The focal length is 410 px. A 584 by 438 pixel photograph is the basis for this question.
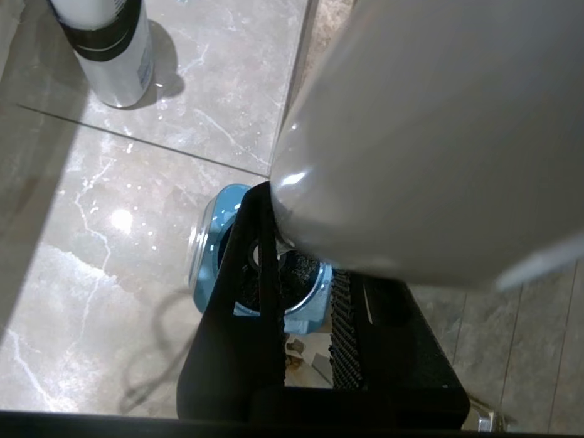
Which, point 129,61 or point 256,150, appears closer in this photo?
point 129,61

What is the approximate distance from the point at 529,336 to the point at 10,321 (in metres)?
0.636

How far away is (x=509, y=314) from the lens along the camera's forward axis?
555mm

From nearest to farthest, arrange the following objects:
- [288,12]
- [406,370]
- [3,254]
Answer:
[406,370], [3,254], [288,12]

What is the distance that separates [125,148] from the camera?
0.442 meters

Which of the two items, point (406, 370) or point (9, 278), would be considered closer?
point (406, 370)

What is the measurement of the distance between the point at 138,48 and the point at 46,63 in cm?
15.3

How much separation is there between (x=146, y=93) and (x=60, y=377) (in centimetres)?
32.7

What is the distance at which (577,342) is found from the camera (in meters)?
0.582

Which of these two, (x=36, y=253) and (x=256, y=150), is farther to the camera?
(x=256, y=150)

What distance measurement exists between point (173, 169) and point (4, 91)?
0.643ft

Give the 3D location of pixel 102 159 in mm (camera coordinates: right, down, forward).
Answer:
(-212, -67, 434)

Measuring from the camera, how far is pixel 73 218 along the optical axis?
42.1 centimetres

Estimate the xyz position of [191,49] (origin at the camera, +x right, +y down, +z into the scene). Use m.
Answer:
(-0.121, -0.203, 0.471)

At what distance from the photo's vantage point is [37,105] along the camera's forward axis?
416 mm

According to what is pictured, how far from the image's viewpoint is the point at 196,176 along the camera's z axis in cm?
46.4

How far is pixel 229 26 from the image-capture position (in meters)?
0.485

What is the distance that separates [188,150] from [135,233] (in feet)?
0.371

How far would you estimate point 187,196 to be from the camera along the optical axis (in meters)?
0.460

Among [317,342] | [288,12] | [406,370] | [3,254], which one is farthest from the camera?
[288,12]

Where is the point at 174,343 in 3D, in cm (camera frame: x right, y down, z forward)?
(-13.5, 14.1, 44.7)

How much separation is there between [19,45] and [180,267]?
0.986 feet

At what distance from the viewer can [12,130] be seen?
407 millimetres
